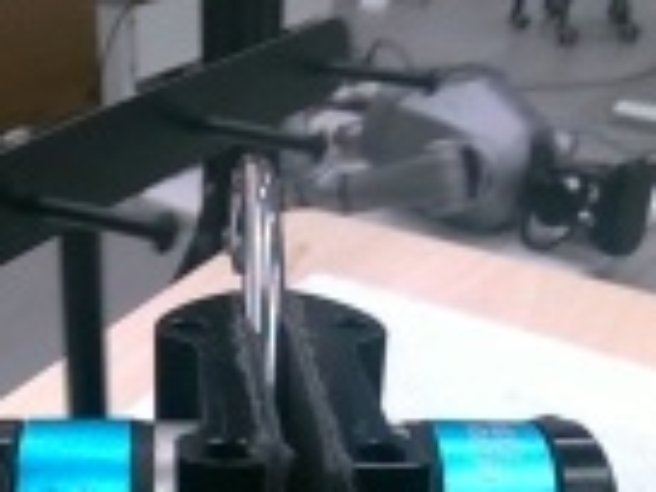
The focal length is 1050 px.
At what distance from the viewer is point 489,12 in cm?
366.4

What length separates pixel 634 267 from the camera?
80.56 inches

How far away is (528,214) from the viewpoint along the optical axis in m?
2.058

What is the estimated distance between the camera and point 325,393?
94 mm

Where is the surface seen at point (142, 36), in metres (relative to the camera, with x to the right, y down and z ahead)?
(-0.378, -0.419, 2.133)

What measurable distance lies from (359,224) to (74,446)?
612mm

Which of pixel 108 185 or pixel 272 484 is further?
pixel 108 185

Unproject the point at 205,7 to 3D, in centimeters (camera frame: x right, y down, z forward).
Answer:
(-15.4, -28.9, 131.0)

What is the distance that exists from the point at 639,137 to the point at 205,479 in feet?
8.835

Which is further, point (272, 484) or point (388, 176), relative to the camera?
point (388, 176)

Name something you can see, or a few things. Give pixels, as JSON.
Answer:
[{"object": "key ring", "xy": [258, 233]}]

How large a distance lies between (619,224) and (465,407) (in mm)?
1565

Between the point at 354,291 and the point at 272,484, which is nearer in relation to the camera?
the point at 272,484

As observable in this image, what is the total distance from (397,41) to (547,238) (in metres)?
1.415

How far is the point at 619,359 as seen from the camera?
0.535 m

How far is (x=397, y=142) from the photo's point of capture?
201.3 centimetres

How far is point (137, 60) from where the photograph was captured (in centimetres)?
214.7

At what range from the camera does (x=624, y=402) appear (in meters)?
0.499
